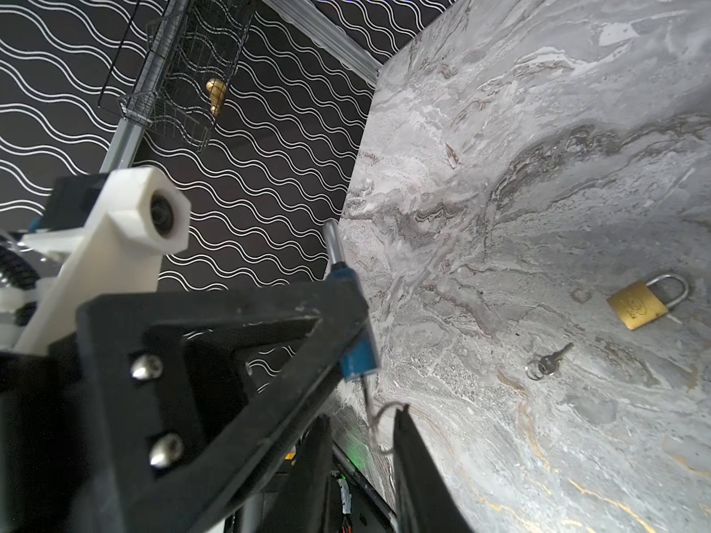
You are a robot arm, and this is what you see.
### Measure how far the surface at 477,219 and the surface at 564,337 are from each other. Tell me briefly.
Estimated: 0.150 metres.

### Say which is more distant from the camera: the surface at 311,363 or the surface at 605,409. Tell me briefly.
The surface at 605,409 lies farther out.

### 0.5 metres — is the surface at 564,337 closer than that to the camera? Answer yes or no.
Yes.

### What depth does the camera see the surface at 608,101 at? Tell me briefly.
0.256 metres.

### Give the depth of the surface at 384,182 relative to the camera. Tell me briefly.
Maybe 0.532 metres.

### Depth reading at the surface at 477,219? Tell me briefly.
Depth: 0.342 metres.

